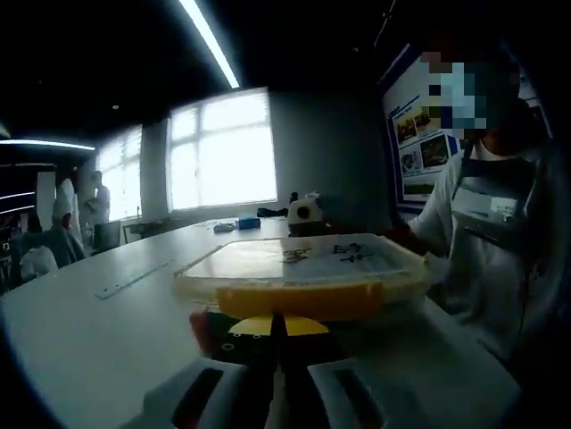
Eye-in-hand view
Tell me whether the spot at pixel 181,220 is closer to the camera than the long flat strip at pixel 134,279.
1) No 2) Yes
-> 1
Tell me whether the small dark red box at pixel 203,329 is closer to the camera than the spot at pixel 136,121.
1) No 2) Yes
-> 2
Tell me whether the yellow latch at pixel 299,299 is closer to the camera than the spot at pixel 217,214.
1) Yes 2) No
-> 1
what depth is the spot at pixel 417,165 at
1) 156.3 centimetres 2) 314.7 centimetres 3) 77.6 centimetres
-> 1
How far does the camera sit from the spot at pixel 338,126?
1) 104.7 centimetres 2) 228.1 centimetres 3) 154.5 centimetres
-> 2
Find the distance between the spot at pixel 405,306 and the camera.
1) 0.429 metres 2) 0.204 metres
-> 2
